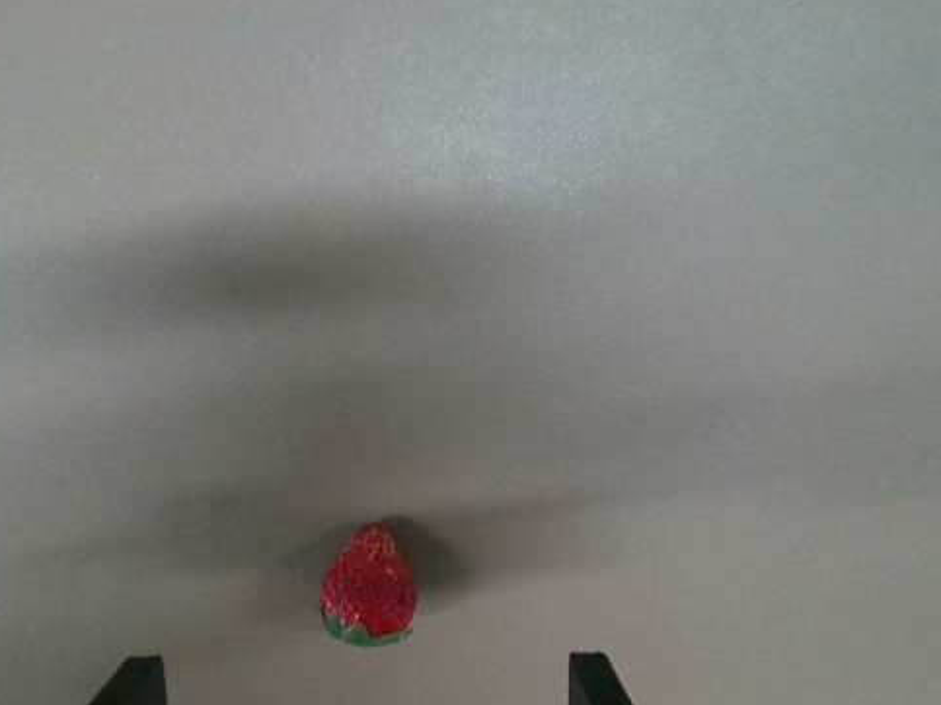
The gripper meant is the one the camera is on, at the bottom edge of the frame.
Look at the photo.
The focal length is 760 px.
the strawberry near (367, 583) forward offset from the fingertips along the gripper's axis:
2.9 inches.
